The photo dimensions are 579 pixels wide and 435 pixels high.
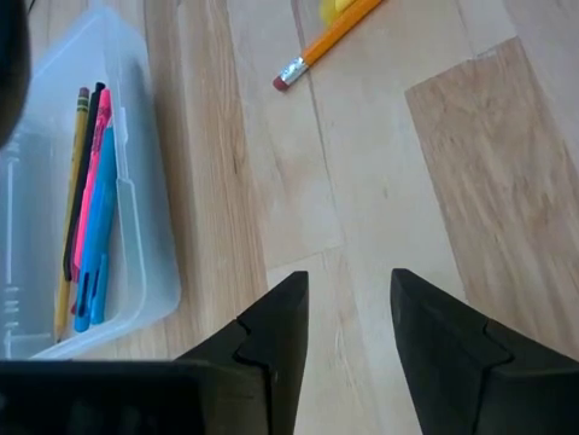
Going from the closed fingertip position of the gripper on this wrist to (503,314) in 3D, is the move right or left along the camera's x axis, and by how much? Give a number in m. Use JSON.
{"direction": "right", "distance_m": 0.056}

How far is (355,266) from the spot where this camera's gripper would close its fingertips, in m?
0.056

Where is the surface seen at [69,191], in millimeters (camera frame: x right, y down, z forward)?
(-160, -19, 295)

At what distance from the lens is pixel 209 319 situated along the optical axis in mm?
207

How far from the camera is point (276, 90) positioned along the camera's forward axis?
0.686 ft

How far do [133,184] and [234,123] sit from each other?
63 mm

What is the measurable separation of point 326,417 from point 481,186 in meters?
0.111

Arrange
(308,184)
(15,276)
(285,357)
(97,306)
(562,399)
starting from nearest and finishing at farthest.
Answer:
(562,399), (285,357), (308,184), (97,306), (15,276)

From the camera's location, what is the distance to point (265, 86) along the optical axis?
0.214 meters

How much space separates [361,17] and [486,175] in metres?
0.098

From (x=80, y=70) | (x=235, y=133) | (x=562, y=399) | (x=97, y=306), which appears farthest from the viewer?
(x=80, y=70)

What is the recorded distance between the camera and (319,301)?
6.73 inches

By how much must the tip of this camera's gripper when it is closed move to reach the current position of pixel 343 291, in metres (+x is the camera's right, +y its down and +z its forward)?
(0.005, 0.011, 0.056)

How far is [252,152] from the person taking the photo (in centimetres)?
21.1

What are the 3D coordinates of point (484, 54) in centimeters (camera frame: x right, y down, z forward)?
(7.6, -6.3, 14.7)

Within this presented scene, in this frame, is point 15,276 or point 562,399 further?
point 15,276

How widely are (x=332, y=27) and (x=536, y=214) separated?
0.411 ft

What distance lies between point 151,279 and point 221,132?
90mm

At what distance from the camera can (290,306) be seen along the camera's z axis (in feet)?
0.266

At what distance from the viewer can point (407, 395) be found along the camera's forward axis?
0.142 metres

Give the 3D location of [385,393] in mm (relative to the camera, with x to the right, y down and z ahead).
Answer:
(37, 68, 147)

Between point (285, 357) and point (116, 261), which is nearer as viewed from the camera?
point (285, 357)

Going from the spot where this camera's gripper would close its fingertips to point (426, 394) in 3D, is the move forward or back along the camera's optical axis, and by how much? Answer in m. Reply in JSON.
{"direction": "back", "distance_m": 0.029}

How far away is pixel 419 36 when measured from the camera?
16.5 centimetres

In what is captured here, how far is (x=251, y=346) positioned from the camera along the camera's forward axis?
6.5 cm

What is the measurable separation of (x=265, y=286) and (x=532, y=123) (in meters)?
0.131

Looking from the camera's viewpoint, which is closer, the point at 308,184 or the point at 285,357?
the point at 285,357
